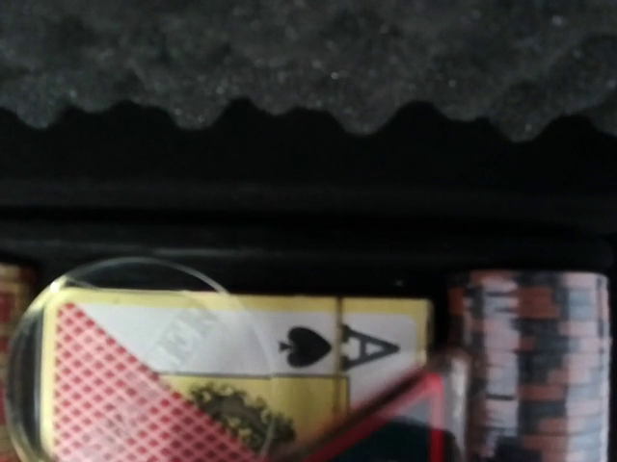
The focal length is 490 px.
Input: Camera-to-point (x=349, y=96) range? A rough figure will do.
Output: 86 millimetres.
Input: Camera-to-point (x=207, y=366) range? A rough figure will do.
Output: 105 millimetres.
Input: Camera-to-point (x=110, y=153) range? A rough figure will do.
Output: 98 millimetres.
